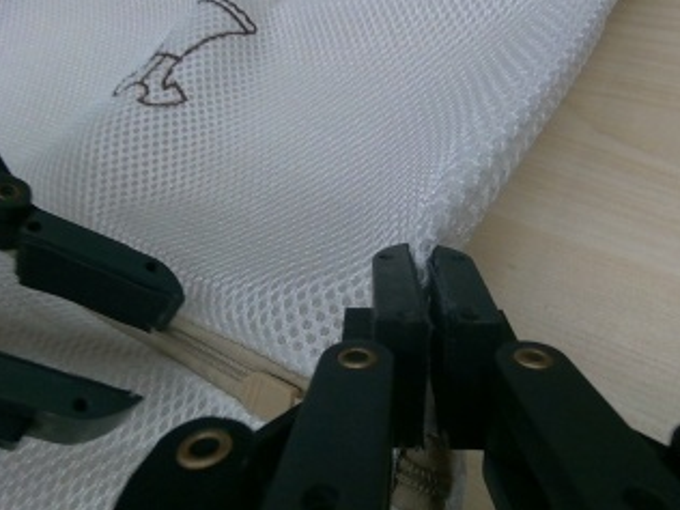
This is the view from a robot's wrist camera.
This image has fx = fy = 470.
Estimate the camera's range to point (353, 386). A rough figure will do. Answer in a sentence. I'd estimate 64 millimeters.
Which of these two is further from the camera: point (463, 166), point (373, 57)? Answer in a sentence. Point (373, 57) lies farther out.
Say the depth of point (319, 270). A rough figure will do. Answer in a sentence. Its depth is about 156 millimeters.
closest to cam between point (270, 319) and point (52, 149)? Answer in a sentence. I'd say point (270, 319).
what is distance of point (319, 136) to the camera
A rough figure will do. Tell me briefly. Approximately 204 millimeters.
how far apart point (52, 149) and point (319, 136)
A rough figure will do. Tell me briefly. About 123 millimeters, straight-line.
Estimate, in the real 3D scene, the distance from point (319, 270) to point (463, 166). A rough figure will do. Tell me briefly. 57 millimeters or so.
